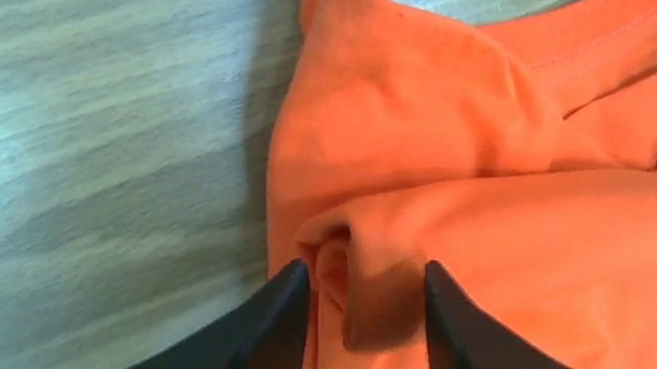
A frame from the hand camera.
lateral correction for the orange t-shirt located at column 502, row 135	right
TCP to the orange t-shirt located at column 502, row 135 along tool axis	5.9 centimetres
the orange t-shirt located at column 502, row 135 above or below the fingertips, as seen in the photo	above
